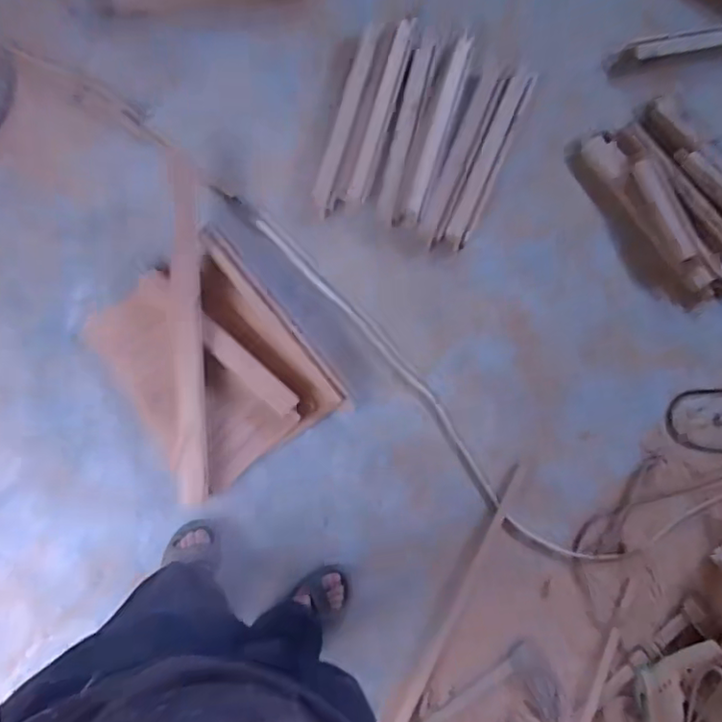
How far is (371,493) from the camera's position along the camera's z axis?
1331mm

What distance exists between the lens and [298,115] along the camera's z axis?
1.438 m

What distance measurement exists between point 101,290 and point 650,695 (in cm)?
145.0

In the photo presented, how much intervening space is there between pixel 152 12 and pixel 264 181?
0.486 meters

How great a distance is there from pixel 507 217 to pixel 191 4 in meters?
0.914

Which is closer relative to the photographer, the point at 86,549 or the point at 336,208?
the point at 86,549

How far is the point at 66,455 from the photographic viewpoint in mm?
1291

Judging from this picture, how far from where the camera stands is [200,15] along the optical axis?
1443 millimetres

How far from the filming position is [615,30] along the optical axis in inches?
59.50

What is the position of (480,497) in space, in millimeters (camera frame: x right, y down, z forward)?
(265, 303, 1325)

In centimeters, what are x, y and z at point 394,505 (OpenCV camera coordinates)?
(7.3, 32.0, 132.7)

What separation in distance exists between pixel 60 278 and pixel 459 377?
94.0 cm

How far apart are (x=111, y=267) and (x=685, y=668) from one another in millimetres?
1478

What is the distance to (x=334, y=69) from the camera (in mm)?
1432

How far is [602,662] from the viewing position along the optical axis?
1277mm

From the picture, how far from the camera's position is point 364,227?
55.24 inches

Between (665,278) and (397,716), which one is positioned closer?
(397,716)

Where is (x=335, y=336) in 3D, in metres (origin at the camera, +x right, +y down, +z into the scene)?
(-0.058, -0.056, 1.370)

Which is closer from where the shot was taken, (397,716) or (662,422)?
(397,716)

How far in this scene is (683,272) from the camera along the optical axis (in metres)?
1.416

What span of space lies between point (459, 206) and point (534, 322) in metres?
0.323
